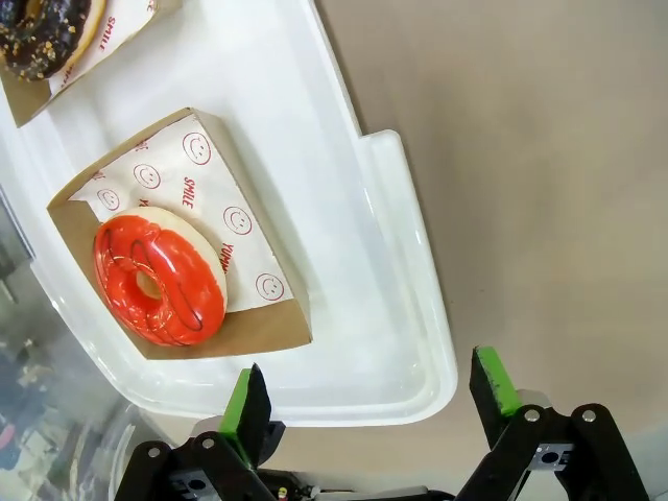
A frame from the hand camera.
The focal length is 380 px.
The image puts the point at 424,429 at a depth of 27.3 centimeters.
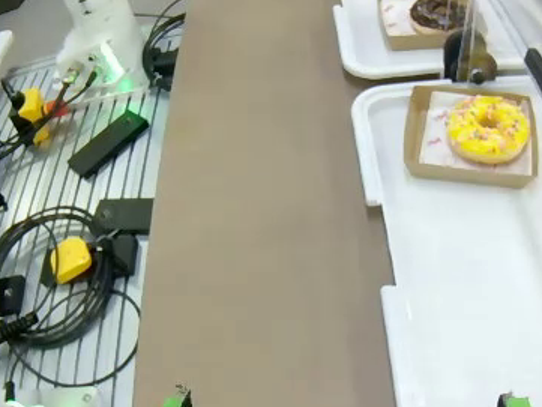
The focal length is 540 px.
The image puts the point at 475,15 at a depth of 57.0 centimeters.
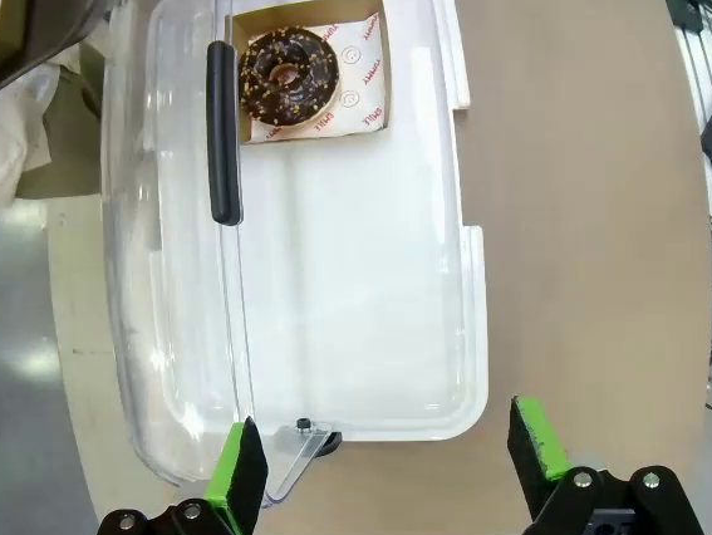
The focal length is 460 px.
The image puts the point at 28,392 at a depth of 149.2 centimeters.
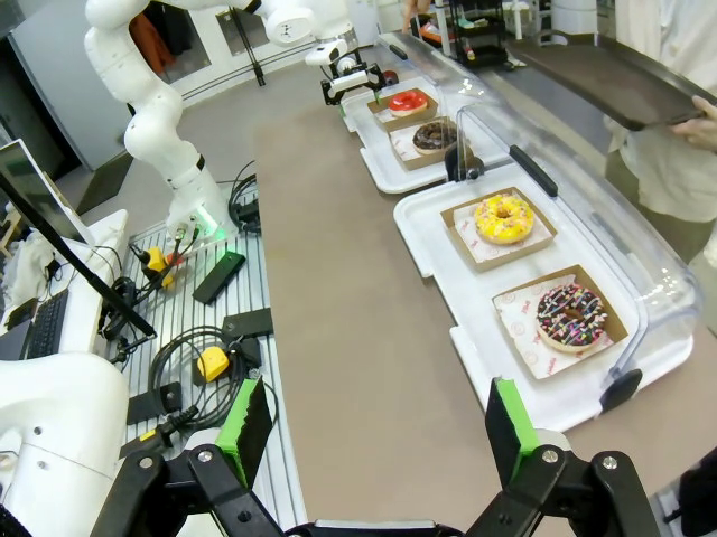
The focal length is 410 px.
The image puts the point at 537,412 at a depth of 42.8 centimeters.
